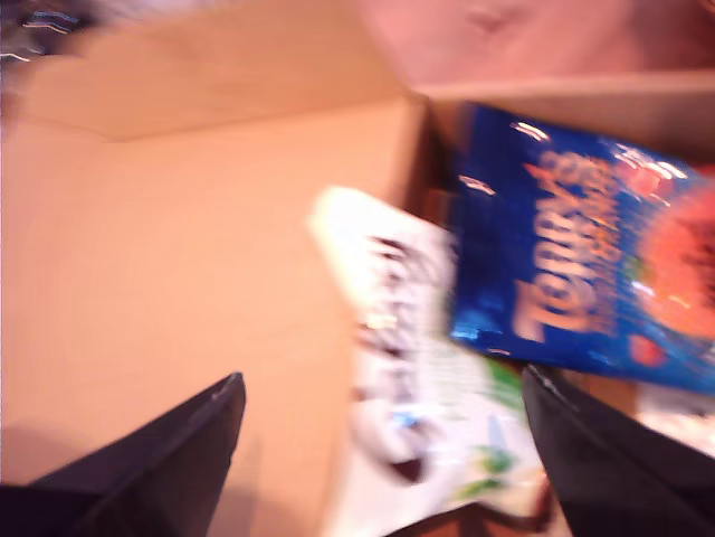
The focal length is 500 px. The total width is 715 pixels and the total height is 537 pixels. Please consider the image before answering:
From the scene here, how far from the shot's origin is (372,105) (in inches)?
9.63

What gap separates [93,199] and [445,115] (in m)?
0.196

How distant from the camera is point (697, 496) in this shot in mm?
72

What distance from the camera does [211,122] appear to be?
287mm

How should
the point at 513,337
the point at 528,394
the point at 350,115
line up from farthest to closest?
the point at 350,115, the point at 513,337, the point at 528,394

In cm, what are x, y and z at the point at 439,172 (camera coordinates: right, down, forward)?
(3.6, -5.0, 24.7)

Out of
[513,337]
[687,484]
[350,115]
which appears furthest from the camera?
[350,115]

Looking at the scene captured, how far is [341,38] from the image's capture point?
0.768 ft

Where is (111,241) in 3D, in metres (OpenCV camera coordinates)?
(-0.133, -0.018, 0.265)

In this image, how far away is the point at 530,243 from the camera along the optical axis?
0.653 feet

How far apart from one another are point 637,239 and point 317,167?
0.464 ft

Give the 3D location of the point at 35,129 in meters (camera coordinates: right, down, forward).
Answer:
(-0.209, -0.092, 0.322)

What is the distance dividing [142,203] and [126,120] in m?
0.073

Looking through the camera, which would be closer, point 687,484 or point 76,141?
point 687,484

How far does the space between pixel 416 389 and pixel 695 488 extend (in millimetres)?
102

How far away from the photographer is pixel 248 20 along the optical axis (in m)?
0.246

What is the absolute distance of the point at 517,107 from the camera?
22.3cm

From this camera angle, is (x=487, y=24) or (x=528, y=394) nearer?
(x=528, y=394)

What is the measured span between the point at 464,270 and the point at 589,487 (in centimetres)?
10.1

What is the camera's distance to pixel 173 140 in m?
0.285

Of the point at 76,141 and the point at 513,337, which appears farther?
the point at 76,141

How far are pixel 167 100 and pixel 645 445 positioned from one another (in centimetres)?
29.0

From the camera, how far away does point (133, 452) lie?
0.090m
